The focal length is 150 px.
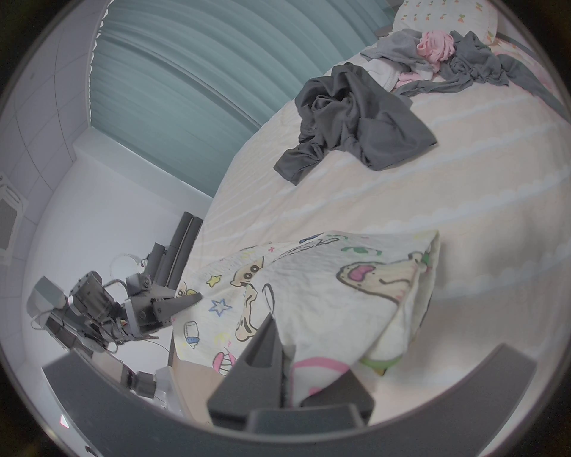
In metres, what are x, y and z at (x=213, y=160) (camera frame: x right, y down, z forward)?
(-0.965, -0.928, 1.850)

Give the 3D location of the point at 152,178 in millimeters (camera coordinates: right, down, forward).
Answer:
(-2057, -788, 1851)

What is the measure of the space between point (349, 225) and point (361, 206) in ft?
0.106

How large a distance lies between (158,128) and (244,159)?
1.585 meters

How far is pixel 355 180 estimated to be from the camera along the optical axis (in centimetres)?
22.6

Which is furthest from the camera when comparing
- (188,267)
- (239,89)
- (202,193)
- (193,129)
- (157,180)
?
(202,193)

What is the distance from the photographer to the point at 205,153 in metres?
1.751

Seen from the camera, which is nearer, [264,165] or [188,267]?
[264,165]

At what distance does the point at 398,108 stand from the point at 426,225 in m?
0.184

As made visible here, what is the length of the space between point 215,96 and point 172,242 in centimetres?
195.6

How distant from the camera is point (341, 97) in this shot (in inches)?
8.58

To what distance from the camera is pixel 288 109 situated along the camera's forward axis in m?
0.788

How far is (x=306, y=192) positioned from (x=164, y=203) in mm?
2613

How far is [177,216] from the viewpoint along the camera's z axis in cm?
227.5

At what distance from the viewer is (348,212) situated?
0.211 m

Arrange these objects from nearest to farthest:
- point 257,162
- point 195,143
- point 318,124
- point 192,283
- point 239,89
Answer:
point 192,283 < point 318,124 < point 257,162 < point 239,89 < point 195,143

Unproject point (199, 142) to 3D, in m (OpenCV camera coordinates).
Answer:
(-1.051, -1.068, 1.588)

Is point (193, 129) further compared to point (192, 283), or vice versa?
point (193, 129)

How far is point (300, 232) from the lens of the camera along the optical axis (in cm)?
26.6

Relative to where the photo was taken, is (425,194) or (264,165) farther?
(264,165)

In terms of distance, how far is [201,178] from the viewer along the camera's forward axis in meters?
2.185

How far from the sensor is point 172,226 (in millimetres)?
2194

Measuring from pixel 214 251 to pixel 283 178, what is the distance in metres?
0.408
